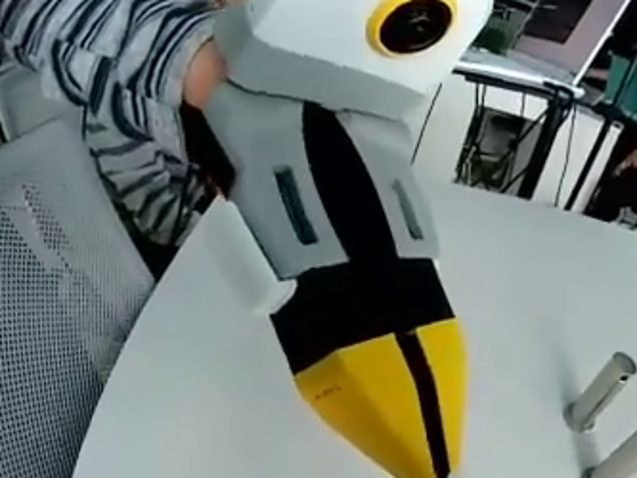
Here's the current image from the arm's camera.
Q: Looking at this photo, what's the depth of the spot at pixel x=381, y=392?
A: I'd estimate 9 centimeters.
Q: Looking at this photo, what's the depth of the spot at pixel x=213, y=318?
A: I'd estimate 28 centimeters.
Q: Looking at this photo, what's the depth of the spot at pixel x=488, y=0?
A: I'd estimate 11 centimeters.
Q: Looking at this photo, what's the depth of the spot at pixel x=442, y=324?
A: I'd estimate 12 centimeters.
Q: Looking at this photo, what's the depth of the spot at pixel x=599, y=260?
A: I'd estimate 41 centimeters.
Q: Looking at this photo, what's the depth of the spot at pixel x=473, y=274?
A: I'd estimate 35 centimeters.
